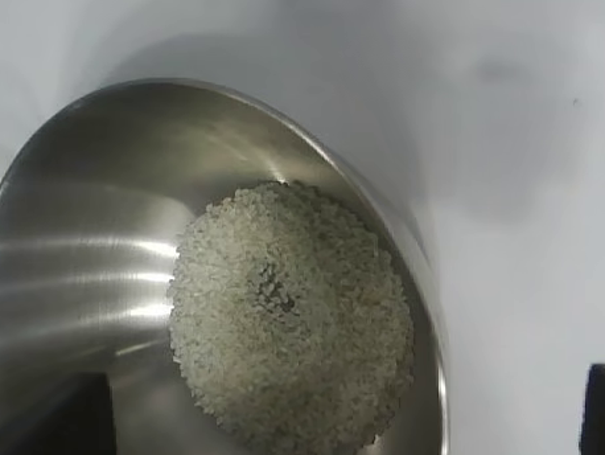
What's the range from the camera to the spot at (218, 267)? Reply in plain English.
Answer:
From the viewpoint of this photo, the spot at (218, 267) is 31.7 cm away.
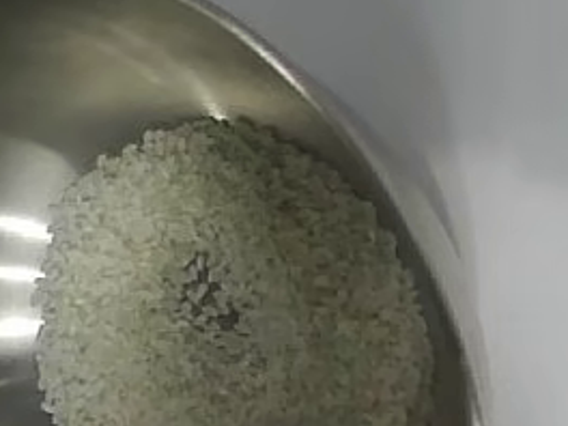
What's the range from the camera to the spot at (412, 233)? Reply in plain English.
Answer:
From the viewpoint of this photo, the spot at (412, 233) is 20.0 cm away.
